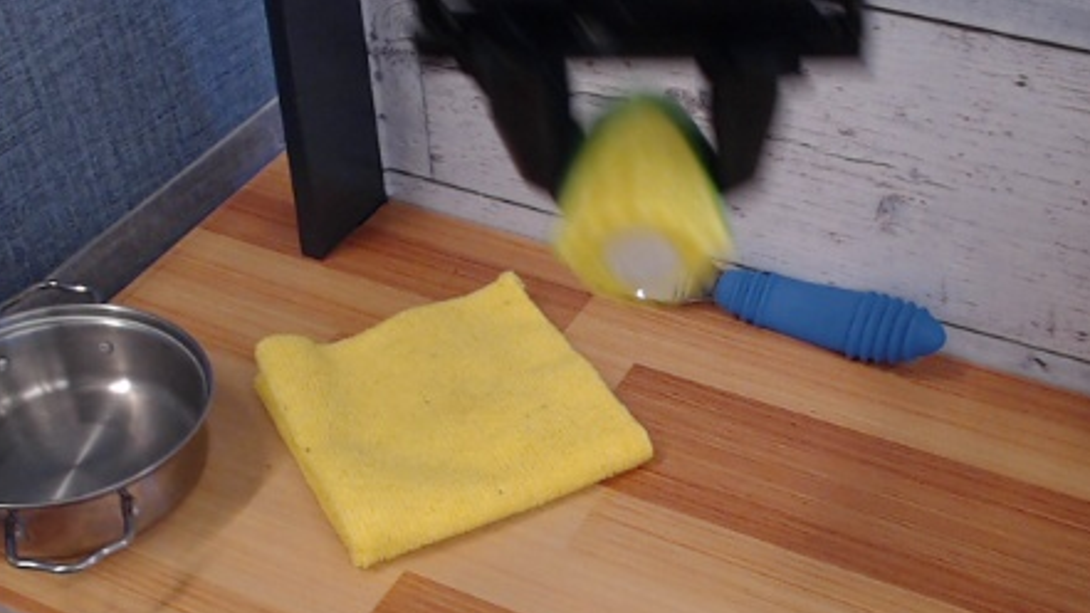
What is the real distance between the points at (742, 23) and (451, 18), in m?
0.066
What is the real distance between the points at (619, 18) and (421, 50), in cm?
5.2
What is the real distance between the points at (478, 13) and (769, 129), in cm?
7.1
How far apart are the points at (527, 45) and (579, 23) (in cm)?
1.3
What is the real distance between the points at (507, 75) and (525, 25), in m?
0.011
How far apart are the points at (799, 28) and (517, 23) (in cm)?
6.2
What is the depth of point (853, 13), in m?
0.330
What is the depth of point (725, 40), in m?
0.330
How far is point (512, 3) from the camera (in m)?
0.318
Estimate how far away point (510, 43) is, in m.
0.330
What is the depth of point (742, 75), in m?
0.327
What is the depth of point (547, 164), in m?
0.363
